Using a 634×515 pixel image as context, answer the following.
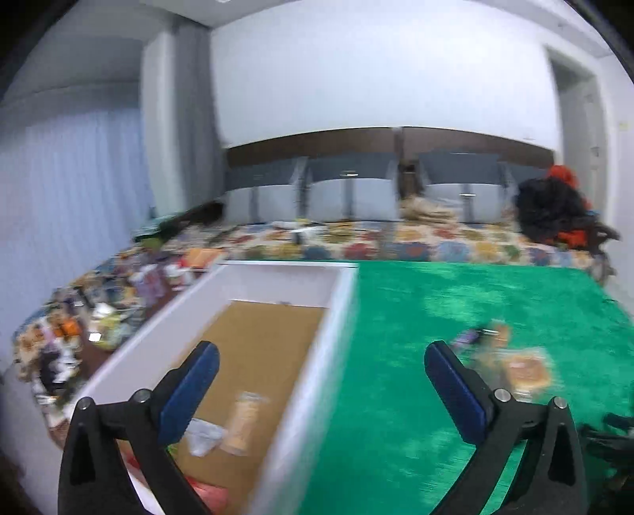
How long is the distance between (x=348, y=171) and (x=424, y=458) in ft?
4.608

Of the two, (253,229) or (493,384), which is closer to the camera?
(493,384)

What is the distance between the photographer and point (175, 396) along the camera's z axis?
6.6cm

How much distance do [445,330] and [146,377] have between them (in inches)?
21.66

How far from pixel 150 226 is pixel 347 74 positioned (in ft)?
5.643

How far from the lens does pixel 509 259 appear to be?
0.792m

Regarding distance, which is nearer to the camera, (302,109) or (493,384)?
(493,384)

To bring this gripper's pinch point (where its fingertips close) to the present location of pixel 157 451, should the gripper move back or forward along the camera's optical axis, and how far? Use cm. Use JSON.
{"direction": "back", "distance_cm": 9.0}

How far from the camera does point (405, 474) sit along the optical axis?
195mm

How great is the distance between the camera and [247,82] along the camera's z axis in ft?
4.682

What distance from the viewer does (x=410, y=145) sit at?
131.8 cm

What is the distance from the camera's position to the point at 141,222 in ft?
8.076

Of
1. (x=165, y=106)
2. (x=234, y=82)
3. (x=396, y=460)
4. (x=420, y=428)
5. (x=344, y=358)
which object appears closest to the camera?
(x=396, y=460)

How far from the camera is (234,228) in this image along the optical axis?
1.452m

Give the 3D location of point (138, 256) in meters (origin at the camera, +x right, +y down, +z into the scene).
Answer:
(-0.727, -0.062, 0.788)

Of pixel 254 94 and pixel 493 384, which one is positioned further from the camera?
pixel 254 94

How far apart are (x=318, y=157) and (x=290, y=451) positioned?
1.614 meters

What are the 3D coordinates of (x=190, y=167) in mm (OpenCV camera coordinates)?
(-973, -795, 1542)

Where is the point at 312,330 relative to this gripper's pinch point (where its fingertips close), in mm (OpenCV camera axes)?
(-13, 77, 326)

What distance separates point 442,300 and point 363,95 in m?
1.494

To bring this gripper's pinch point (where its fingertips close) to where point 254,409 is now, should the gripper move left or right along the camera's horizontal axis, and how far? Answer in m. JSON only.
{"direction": "left", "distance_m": 0.093}

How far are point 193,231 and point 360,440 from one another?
160.0 centimetres

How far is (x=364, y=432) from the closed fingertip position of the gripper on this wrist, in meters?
0.219

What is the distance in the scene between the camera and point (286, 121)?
1.506 meters

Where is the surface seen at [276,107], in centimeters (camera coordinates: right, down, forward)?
(-31.5, -120.8, 147.7)

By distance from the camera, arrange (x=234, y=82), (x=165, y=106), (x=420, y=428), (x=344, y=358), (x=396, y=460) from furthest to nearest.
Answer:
(x=234, y=82)
(x=165, y=106)
(x=344, y=358)
(x=420, y=428)
(x=396, y=460)

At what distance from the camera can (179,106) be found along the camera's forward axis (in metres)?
1.312
